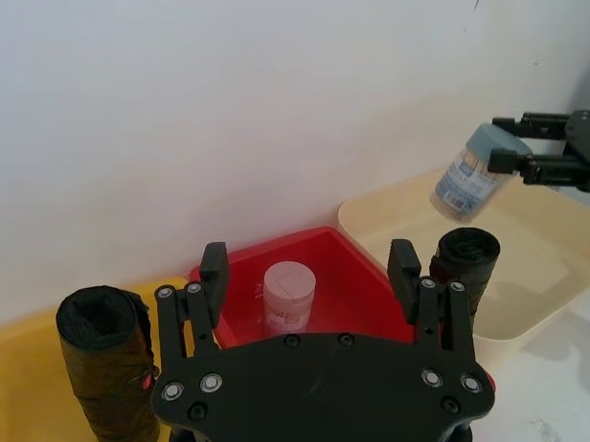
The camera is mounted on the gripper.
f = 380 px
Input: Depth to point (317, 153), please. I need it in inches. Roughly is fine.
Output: 17 in
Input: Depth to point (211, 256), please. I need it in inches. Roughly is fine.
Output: 6 in
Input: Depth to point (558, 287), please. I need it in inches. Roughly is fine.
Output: 22 in
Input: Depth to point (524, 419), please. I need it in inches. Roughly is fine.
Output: 15 in
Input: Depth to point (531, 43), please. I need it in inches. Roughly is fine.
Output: 22 in
